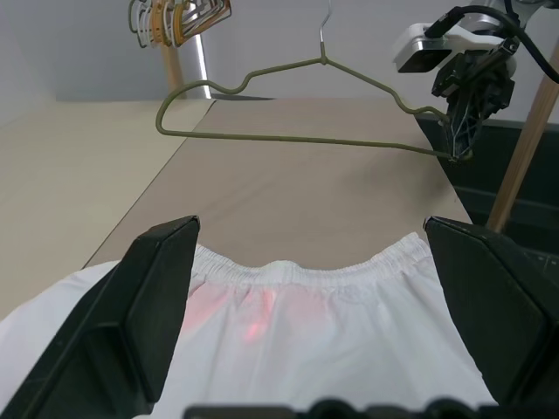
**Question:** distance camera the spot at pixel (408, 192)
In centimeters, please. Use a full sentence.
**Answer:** In camera coordinates, the spot at pixel (408, 192) has a depth of 40 cm.

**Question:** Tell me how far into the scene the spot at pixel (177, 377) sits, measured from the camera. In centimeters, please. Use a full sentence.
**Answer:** The camera is separated from the spot at pixel (177, 377) by 21 cm.

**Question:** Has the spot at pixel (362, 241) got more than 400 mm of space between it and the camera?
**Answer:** Nope

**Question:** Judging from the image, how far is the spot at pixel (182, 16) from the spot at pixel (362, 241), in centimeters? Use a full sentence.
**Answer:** In the real scene, the spot at pixel (182, 16) and the spot at pixel (362, 241) are separated by 51 cm, point to point.

